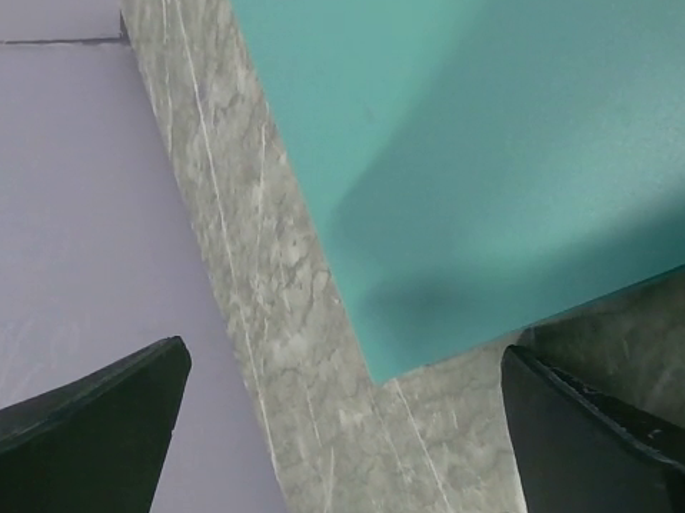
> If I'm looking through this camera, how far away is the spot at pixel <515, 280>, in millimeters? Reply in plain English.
The spot at pixel <515, 280> has a depth from the camera of 124 millimetres.
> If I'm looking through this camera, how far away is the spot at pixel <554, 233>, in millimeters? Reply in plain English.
The spot at pixel <554, 233> has a depth from the camera of 114 millimetres.
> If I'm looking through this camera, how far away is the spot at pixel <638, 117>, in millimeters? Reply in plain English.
The spot at pixel <638, 117> has a depth from the camera of 97 millimetres.
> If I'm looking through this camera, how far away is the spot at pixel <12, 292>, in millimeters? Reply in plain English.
The spot at pixel <12, 292> has a depth from the camera of 376 millimetres.
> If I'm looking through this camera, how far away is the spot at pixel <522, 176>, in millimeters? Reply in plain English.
The spot at pixel <522, 176> has a depth from the camera of 118 millimetres.
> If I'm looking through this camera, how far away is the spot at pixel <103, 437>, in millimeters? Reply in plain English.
The spot at pixel <103, 437> has a depth from the camera of 103 millimetres.
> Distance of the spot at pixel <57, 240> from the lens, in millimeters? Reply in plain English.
The picture puts the spot at pixel <57, 240> at a depth of 400 millimetres.
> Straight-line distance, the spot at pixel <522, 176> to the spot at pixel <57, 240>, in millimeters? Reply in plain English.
The spot at pixel <57, 240> lies at a distance from the spot at pixel <522, 176> of about 368 millimetres.
